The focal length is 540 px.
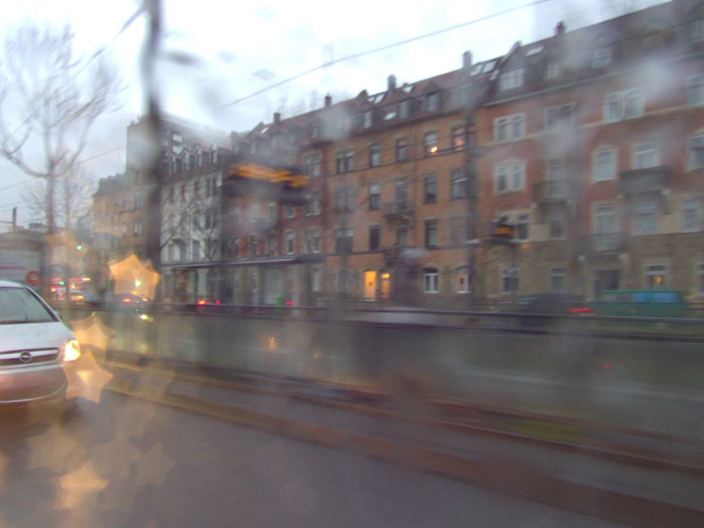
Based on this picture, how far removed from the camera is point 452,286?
41.1 meters

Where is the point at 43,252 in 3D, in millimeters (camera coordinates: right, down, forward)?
(-8663, -316, 14736)

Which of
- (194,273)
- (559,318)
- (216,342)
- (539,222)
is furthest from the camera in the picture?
(194,273)

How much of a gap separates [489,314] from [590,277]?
20254 mm

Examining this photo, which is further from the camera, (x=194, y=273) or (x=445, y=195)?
(x=194, y=273)

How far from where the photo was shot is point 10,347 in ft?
20.9

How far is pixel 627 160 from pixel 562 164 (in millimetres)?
3856

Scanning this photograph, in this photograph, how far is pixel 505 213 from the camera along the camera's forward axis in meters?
38.8

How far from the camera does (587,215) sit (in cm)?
3553

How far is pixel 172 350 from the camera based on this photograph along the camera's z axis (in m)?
7.84

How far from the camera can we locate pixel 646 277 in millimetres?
33318

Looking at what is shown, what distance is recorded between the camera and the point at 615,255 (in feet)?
113

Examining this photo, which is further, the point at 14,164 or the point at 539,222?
the point at 539,222

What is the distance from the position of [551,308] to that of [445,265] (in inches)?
974

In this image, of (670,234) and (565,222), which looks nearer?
(670,234)

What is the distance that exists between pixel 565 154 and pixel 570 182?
1.79 m

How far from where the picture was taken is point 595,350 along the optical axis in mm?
12961

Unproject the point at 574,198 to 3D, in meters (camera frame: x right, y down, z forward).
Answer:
(14.08, -4.02, 35.44)

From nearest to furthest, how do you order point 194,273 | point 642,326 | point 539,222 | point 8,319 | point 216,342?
point 8,319 → point 216,342 → point 642,326 → point 539,222 → point 194,273

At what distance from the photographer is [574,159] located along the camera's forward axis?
36.2 meters

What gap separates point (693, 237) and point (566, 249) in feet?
22.6

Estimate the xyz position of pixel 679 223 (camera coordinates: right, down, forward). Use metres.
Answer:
(18.83, -2.22, 32.45)

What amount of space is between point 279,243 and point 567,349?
137 ft
